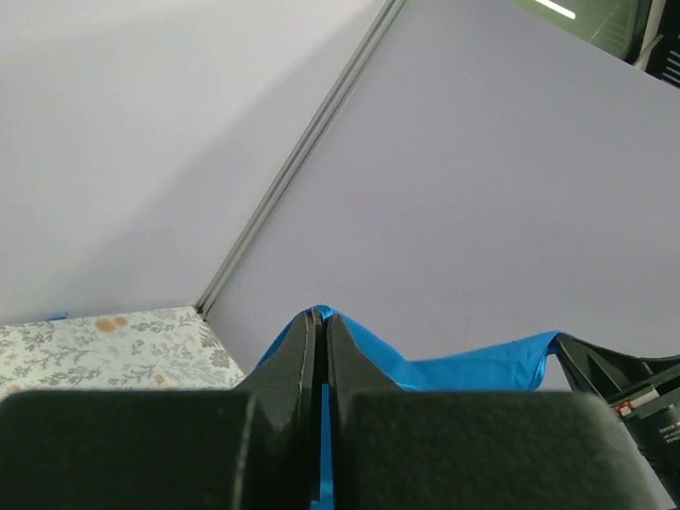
(1) Is the distance from the camera to the point at [378, 407] smaller than the distance from the camera to the point at [154, 171]?
Solution: yes
(2) Let me know the depth of the point at [149, 112]. Measure in centimeters. Reply in plain English.
Solution: It's roughly 71.7 centimetres from the lens.
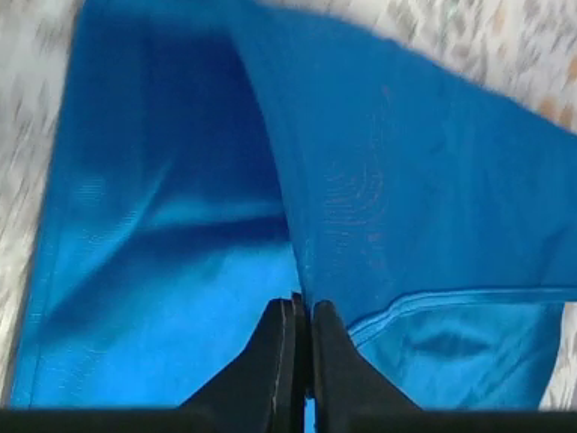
(3) Is the distance from the camera to the point at [250, 346] smaller than the distance from the camera to the point at [401, 352]?
Solution: yes
(4) Let me know the depth of the point at [422, 344]. Measure in centimeters. Reply in plain English.
Solution: It's roughly 37.4 centimetres from the lens.
